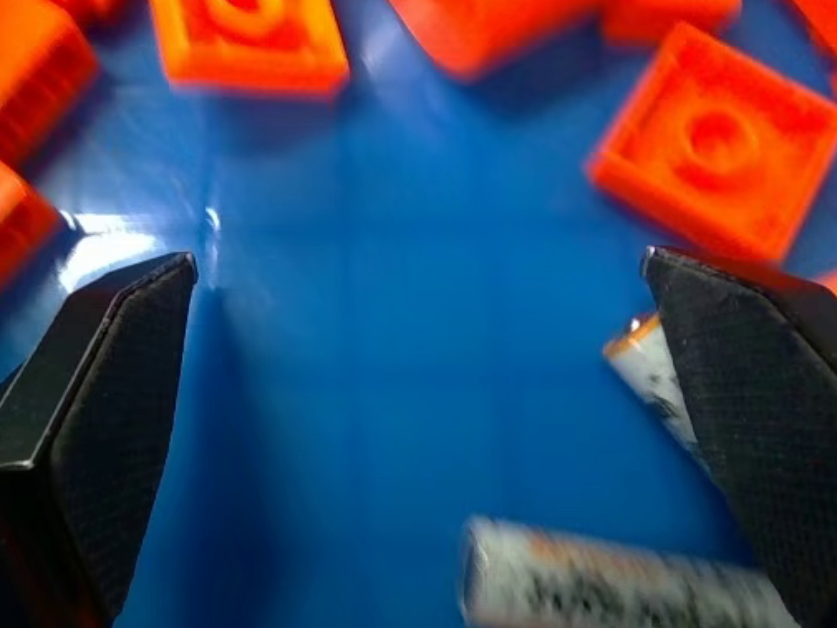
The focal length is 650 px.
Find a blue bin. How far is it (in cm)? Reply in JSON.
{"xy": [418, 269], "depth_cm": 11.2}
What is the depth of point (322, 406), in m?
0.104
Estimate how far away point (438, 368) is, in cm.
10.6
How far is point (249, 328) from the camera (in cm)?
10.9
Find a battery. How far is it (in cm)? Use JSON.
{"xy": [529, 579], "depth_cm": 8.6}
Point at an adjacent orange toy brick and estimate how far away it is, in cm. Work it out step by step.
Location: (720, 148)
Opposite edges: (630, 100), (813, 200)
Size in the image = √((813 − 630)² + (200 − 100)²) = 209 px
True size ≈ 3.3 cm
Depth = focal length × true size ÷ size in the image = 650 × 3.3 ÷ 209 = 10.3 cm
